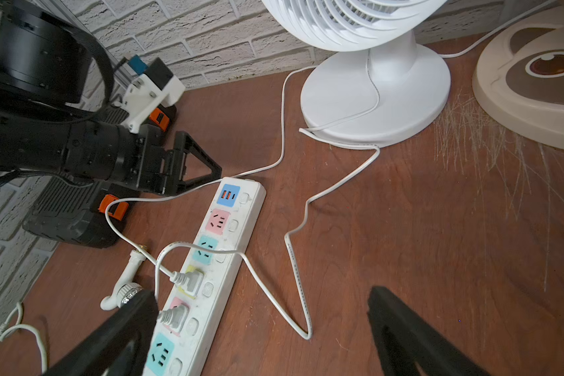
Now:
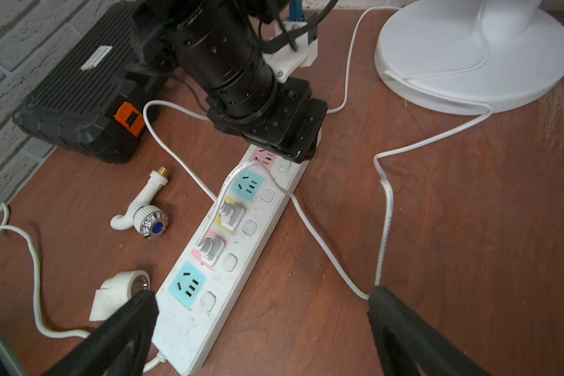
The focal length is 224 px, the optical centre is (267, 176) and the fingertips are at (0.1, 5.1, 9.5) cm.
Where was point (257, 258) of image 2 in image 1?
[219, 316]
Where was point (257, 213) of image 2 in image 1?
[213, 275]
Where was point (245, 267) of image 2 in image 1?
[205, 328]
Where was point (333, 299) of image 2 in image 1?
[282, 344]
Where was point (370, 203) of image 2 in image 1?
[308, 245]
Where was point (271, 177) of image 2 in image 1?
[223, 239]
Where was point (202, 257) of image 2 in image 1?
[169, 326]
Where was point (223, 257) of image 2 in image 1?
[187, 322]
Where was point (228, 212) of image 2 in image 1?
[183, 281]
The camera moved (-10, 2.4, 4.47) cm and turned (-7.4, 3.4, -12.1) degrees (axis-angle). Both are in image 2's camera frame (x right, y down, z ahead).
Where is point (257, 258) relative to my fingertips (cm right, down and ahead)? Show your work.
Match in image 1: (219, 316)
Lens distortion: small
Corrected for the turn = (219, 316) rotated by (7.4, -3.4, 12.1) degrees = (184, 267)
Disparity in x = 184 − 257 = -73 px
Pixels from centre = 184 − 267 = -83 px
Depth = (focal length × move right − pixels from centre × move ahead) / disparity = (224 × (-10) − (-83) × 4.47) / (-73) = (-2240 − (-371.01)) / (-73) = -1868.99 / (-73) = 25.6 cm
Right of the camera ≈ -1.2 cm
Down from the camera ≈ 8.7 cm
From the fingertips = (right, down, depth) − fingertips = (-1.2, 8.7, 25.6) − (0.1, 5.1, 9.5) = (-1.3, 3.6, 16.1) cm
If I closed now, would that point be between the fingertips? no
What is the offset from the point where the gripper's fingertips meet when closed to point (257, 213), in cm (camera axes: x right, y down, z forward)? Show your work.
Match in image 1: (213, 275)
Lens distortion: small
Corrected for the turn = (213, 275) rotated by (7.4, -3.4, 12.1) degrees = (185, 229)
Disparity in x = 185 − 257 = -72 px
Pixels from centre = 185 − 267 = -82 px
Depth = (focal length × move right − pixels from centre × move ahead) / disparity = (224 × (-10) − (-82) × 4.47) / (-72) = (-2240 − (-366.54)) / (-72) = -1873.46 / (-72) = 26.0 cm
Right of the camera ≈ -1.1 cm
Down from the camera ≈ 4.0 cm
From the fingertips = (right, down, depth) − fingertips = (-1.1, 4.0, 26.0) − (0.1, 5.1, 9.5) = (-1.2, -1.1, 16.5) cm
If I closed now, would that point be between the fingertips? no
